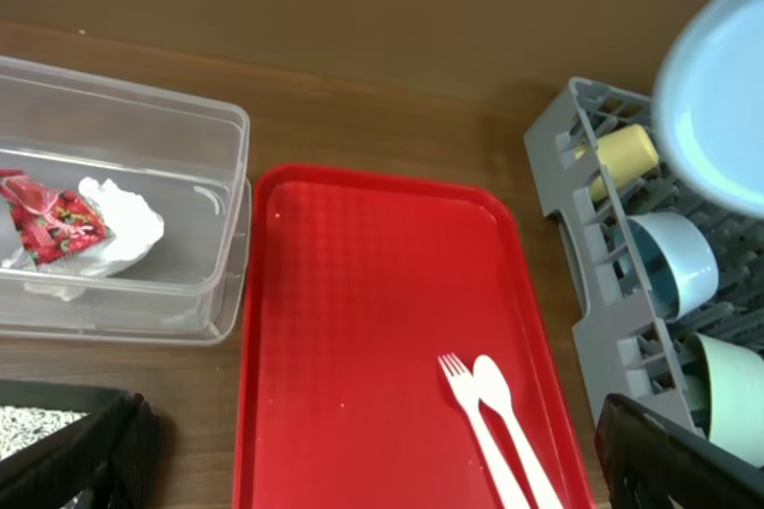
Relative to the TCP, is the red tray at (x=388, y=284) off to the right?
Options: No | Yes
Yes
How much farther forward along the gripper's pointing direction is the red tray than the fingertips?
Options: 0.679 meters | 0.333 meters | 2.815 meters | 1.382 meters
0.333 meters
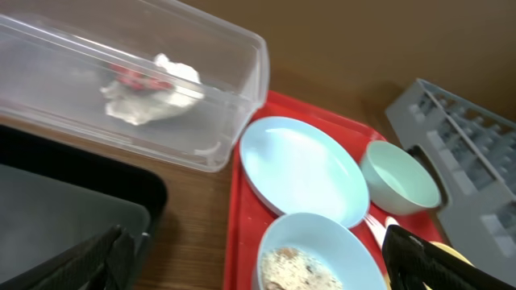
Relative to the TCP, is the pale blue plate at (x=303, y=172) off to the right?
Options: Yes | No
Yes
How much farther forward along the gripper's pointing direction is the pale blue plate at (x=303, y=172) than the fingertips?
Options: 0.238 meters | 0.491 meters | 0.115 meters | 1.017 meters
0.238 meters
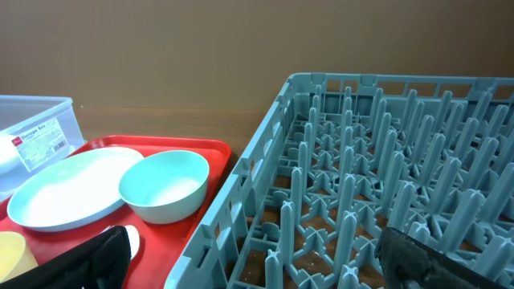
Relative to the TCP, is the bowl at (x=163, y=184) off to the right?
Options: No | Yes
No
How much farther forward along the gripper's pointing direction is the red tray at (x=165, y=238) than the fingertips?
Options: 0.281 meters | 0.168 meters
0.168 meters
